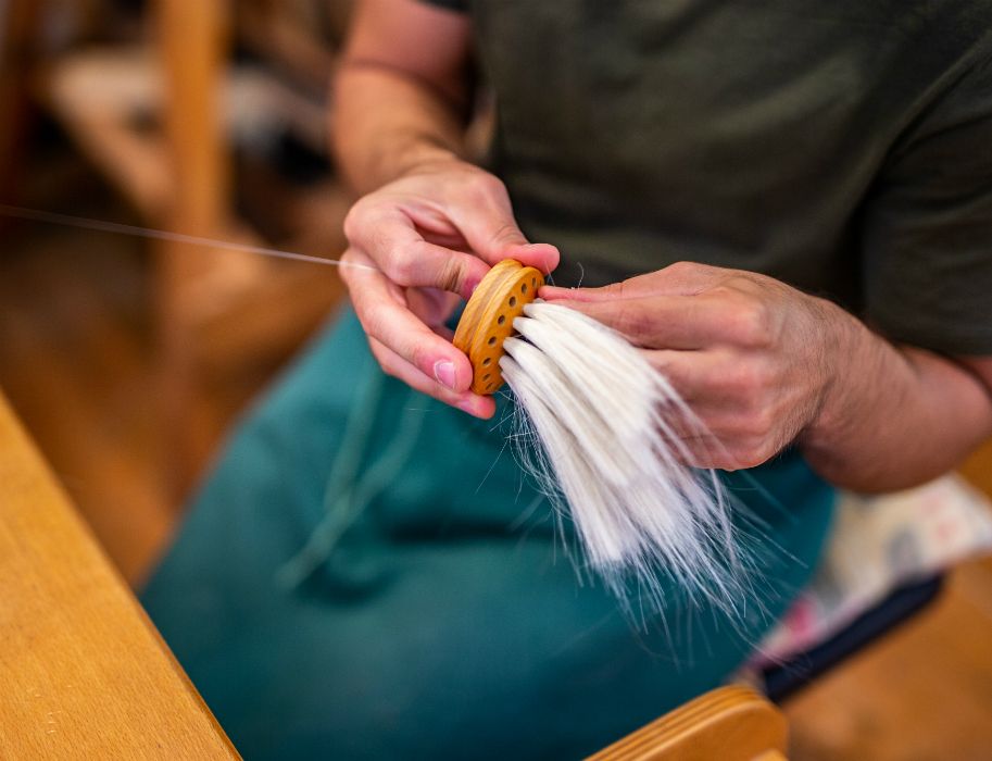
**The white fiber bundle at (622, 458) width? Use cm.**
Roughly 7.8cm

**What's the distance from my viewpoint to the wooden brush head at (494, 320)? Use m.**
Roughly 0.638m

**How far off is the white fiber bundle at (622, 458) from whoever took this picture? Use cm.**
Roughly 62.2cm

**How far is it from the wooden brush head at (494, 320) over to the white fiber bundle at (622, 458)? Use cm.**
Roughly 8.8cm

